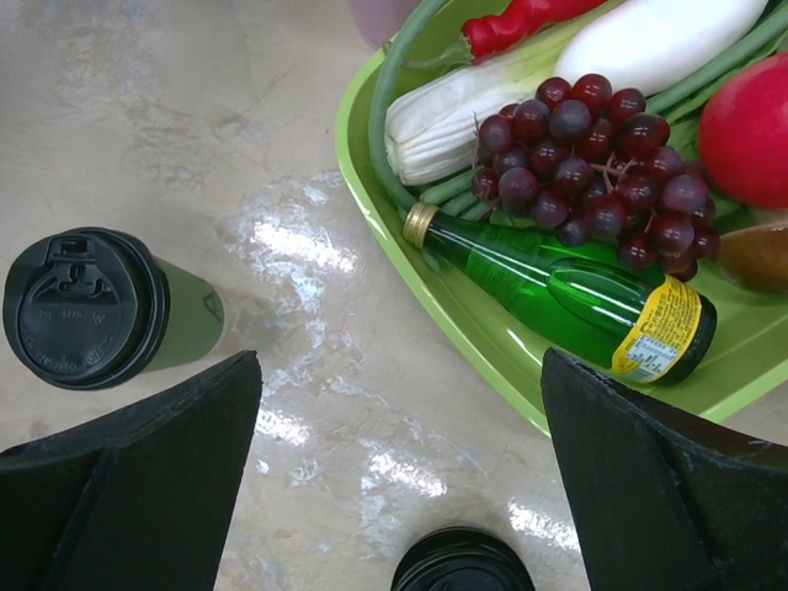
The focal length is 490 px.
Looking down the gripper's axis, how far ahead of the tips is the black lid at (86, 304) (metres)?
0.079m.

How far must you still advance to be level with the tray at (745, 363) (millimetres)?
61mm.

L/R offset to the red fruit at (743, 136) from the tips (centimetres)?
Right by 17.1cm.

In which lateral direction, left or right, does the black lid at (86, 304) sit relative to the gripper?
Left.

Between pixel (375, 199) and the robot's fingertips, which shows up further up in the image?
Pixel (375, 199).

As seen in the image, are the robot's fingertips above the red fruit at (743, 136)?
No.

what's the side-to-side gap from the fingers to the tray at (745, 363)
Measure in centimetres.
Right by 18.9cm.

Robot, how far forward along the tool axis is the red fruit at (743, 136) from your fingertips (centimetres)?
13.6cm.

